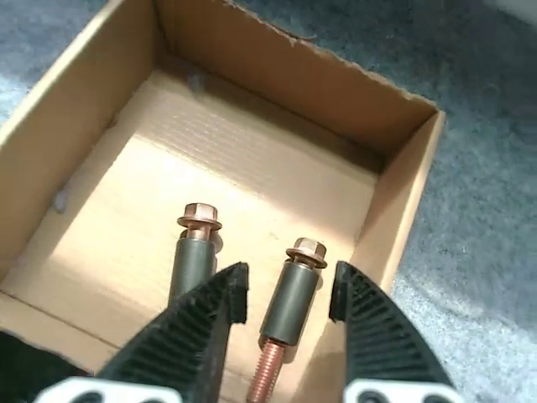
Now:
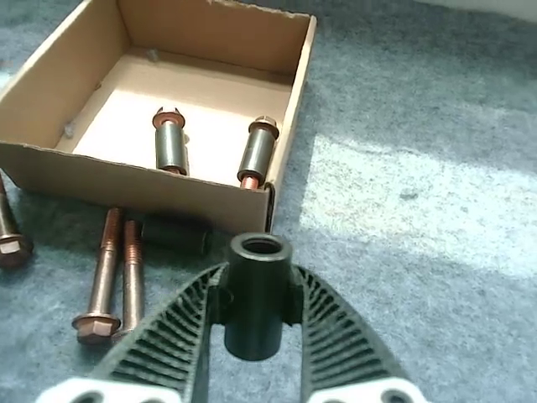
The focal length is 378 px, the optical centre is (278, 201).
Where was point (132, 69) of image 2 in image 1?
[165, 101]
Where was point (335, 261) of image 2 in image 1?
out of view
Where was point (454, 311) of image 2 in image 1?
out of view
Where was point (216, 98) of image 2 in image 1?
[268, 176]
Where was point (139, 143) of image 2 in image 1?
[152, 240]
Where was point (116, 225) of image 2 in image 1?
hidden
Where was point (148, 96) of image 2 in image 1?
[180, 157]
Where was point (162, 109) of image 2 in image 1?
[194, 208]
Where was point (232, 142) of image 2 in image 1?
[275, 260]
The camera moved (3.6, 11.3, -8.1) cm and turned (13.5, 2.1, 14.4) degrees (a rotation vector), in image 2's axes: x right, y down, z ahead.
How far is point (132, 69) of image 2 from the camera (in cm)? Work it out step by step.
In image 1: (165, 101)
Lens distortion: small
Without the rotation = (165, 101) rotated by (-13.5, -2.1, -14.4) degrees = (143, 223)
Disparity in y = 223 - 69 = 154 px
Pixels from centre = 223 - 201 = 22 px
Depth = (focal length * move down - pixels from centre * move ahead) / disparity = (378 * 11.3 - 22 * (-8.1)) / 154 = (4271.4 - (-178.2)) / 154 = 4449.6 / 154 = 28.9 cm
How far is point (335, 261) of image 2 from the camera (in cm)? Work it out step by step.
In image 1: out of view, so can't triangulate
Estimated depth ≈ 21.4 cm
